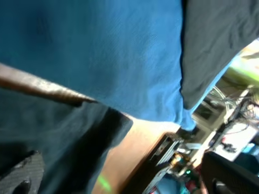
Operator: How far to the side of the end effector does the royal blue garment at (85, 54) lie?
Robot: 0.7 in to the left, more or less.
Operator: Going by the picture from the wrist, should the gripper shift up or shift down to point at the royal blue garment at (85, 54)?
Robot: Up, in its own frame.
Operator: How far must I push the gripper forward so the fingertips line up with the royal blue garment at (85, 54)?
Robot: 0.5 in or so.
